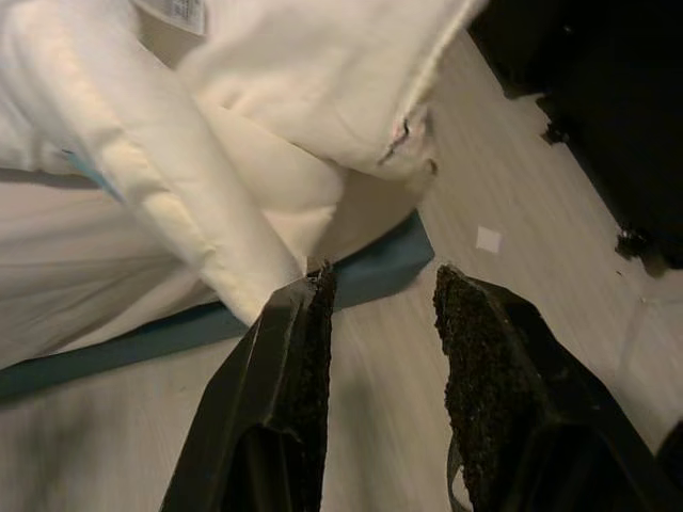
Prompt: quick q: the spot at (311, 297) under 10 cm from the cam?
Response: yes

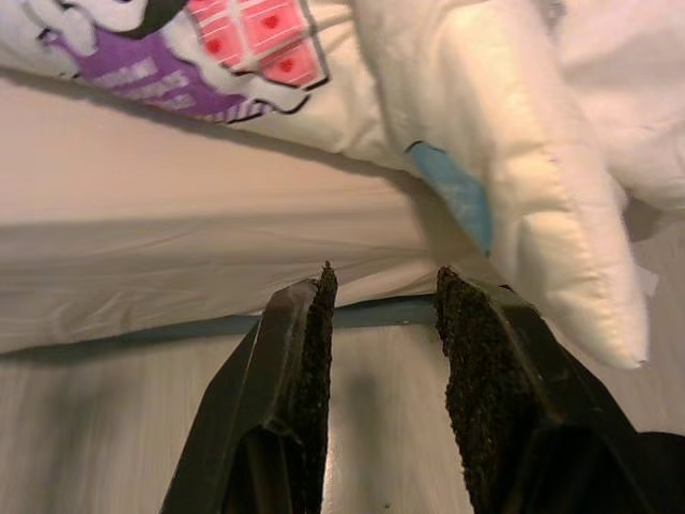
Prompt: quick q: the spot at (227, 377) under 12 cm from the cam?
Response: yes

